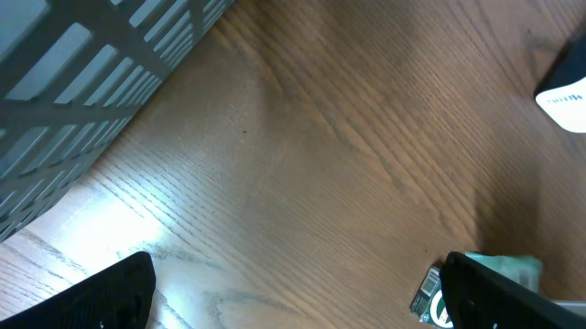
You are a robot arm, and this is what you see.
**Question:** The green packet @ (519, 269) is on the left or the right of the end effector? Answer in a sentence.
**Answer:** Horizontally, the green packet @ (519, 269) is offset from the gripper to the right.

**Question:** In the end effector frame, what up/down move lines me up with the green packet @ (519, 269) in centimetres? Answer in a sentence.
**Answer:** On the wrist cam picture, the green packet @ (519, 269) is away from where the fingers aim, vertically, by 23.0 centimetres down.

